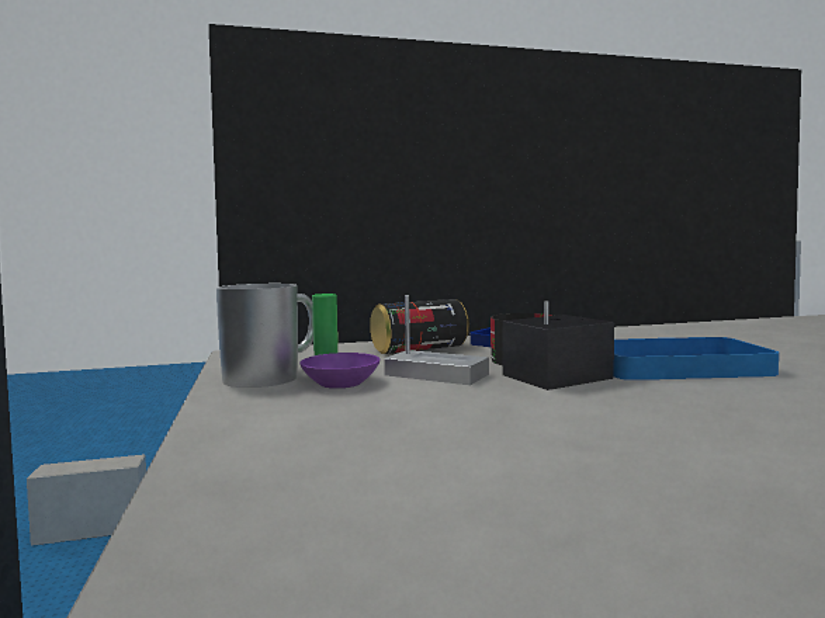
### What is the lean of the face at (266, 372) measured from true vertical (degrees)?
3 deg.

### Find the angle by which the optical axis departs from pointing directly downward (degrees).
83 deg.

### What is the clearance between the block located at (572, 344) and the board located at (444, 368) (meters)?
0.015 m.

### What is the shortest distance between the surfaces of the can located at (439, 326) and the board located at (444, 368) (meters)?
0.054 m.

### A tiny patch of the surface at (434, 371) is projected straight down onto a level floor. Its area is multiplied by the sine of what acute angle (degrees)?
1 deg.

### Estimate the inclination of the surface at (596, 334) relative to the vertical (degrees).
0 deg.

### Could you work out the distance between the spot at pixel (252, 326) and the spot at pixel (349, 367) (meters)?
0.115 m.

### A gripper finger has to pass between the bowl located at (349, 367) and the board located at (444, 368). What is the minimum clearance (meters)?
0.013 m.

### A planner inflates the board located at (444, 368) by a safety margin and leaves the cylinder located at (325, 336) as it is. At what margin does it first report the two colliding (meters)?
0.058 m.

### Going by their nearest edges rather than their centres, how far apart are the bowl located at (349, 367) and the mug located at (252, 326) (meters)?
0.013 m.

